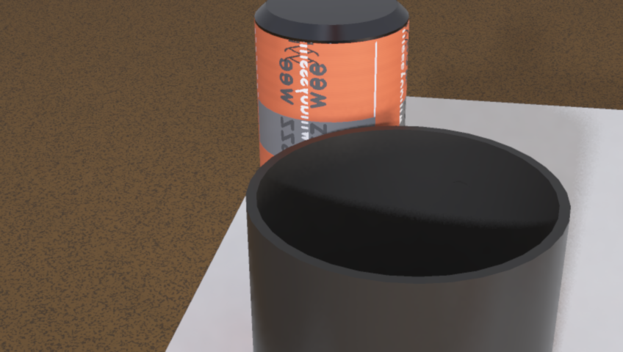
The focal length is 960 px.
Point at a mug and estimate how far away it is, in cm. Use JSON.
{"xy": [405, 230], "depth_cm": 32.6}
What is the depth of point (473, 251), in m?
0.319
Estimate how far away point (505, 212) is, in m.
0.303
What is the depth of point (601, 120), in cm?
56.0
